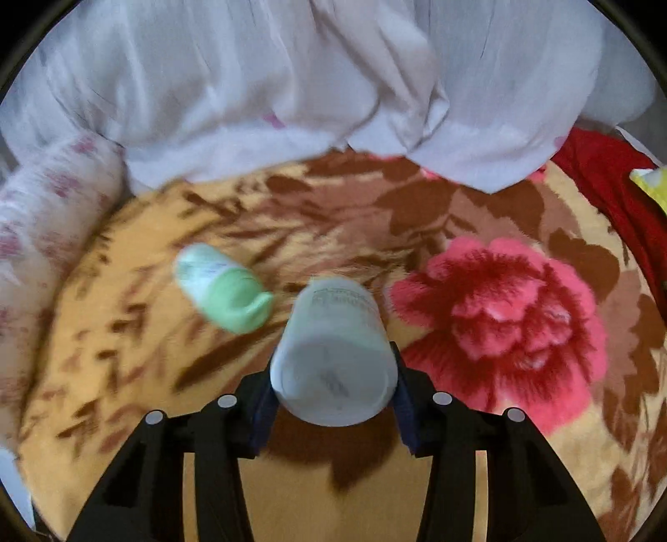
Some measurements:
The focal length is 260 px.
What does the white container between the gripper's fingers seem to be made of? It seems to be made of plastic.
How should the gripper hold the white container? Gently but firmly, by its sides.
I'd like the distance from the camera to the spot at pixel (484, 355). About 14.7 cm.
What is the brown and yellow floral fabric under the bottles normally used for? It looks like a blanket, which is normally used to keep someone warm in bed.
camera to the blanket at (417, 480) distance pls About 11.2 cm.
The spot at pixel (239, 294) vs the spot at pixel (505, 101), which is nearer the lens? The spot at pixel (239, 294).
